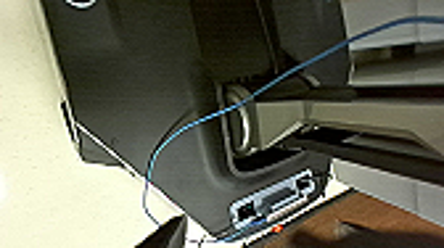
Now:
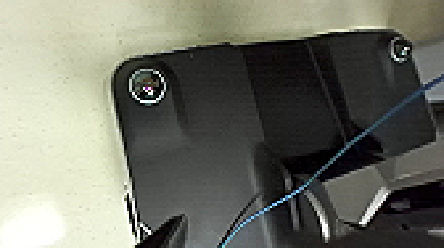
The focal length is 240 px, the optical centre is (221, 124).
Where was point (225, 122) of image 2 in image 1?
[163, 35]
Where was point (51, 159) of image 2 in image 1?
out of view
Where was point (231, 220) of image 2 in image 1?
[168, 126]
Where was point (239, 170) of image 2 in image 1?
[175, 81]
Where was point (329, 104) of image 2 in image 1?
[264, 33]
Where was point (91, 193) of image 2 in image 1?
[25, 120]
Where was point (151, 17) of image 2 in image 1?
out of view
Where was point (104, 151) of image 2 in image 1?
[37, 76]
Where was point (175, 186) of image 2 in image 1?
[112, 91]
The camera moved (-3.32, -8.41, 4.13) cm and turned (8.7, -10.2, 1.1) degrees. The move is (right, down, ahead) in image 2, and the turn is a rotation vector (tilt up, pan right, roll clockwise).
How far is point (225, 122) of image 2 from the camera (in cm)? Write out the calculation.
Match in image 1: (163, 35)
Lens distortion: small
With the camera's turn undone = (163, 35) rotated by (-8.7, 10.2, -1.1) degrees = (207, 77)
Parallax in y = 77 − 122 = -45 px
Pixels from centre = 77 − 124 = -47 px
Depth = (focal length × move down − pixels from centre × move ahead) / parallax = (240 × (-8.41) − (-47) × 4.13) / (-45) = (-2018.4 − (-194.11)) / (-45) = -1824.29 / (-45) = 40.5 cm
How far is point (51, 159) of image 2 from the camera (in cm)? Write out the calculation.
Match in image 1: out of view, so can't triangulate
Depth ≈ 58.7 cm
